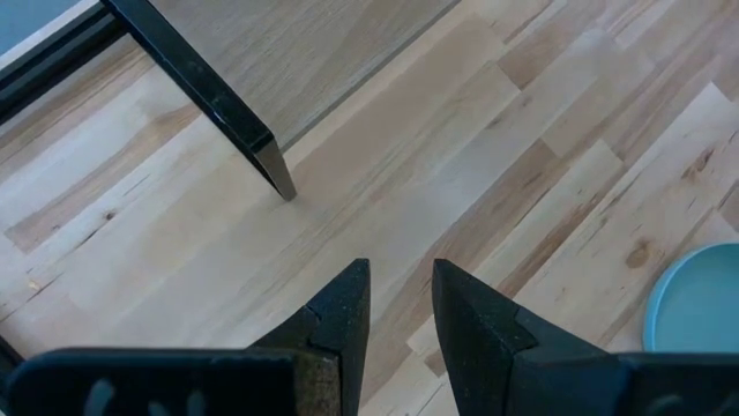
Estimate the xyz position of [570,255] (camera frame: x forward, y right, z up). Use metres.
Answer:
(0.358, 0.191, -0.042)

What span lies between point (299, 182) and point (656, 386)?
0.312 meters

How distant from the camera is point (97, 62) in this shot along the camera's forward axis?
0.318 m

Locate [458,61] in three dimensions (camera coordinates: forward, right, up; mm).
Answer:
(362, 84, 146)

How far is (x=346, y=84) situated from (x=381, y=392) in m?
0.256

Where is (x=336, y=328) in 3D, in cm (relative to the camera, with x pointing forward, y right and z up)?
(6.5, -0.6, -2.0)

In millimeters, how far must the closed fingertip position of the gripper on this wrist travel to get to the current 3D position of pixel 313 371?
72

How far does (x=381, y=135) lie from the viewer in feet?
1.131

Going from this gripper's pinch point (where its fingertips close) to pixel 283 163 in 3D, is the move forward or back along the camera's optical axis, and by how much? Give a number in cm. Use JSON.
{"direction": "forward", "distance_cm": 8.8}

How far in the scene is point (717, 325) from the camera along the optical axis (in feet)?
1.209

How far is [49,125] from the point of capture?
12.12 inches

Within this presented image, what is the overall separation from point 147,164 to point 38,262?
0.113 m

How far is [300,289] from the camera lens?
321mm

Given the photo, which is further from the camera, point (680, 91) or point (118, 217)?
point (680, 91)

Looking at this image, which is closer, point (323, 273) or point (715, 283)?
point (323, 273)

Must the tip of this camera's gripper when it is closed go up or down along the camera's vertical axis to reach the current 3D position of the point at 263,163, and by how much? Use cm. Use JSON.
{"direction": "up", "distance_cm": 4.1}

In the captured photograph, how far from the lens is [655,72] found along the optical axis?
1.283 ft

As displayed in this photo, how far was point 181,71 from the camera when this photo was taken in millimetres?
151

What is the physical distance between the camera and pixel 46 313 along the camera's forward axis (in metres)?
0.294

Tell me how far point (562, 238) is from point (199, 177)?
33.9 centimetres

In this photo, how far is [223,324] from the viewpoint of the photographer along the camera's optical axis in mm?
310

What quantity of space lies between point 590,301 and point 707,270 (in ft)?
0.431

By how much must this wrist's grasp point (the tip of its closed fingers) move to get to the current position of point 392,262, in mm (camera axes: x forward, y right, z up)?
(225, 8, -26)

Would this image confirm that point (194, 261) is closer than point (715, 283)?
Yes

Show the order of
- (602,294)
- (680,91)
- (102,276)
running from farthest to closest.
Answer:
(680,91)
(602,294)
(102,276)

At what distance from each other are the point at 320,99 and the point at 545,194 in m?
0.261

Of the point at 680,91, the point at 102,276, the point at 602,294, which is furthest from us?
the point at 680,91
